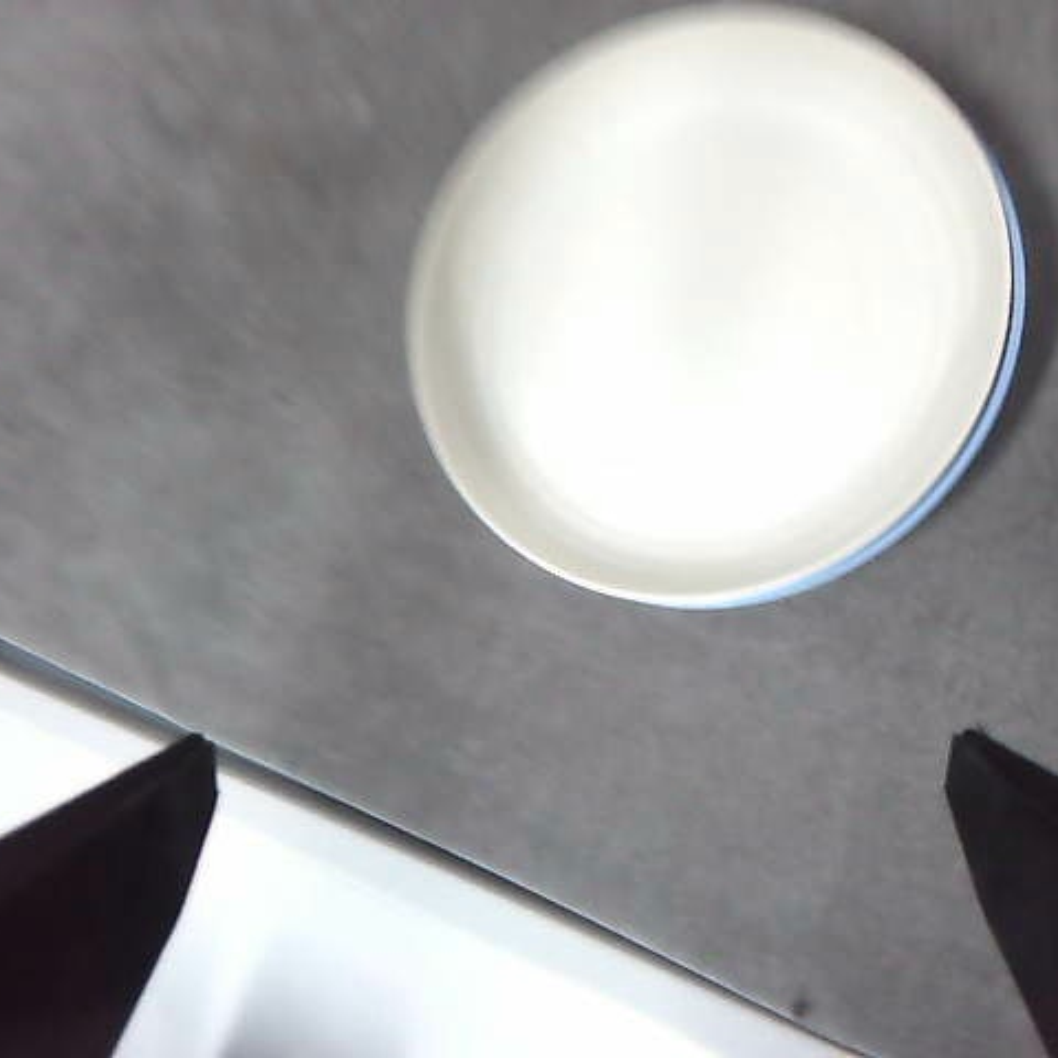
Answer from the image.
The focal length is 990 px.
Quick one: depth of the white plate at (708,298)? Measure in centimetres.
35.5
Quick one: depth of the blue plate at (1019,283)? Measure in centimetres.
30.4
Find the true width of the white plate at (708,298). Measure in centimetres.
21.1
